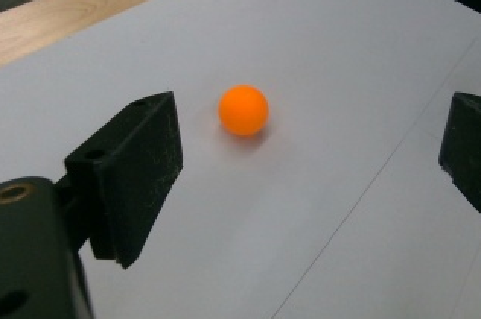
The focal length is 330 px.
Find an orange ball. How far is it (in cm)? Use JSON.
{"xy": [242, 111], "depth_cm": 25.0}
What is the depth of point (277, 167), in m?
0.26
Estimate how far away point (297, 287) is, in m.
0.21
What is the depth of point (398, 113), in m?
0.32
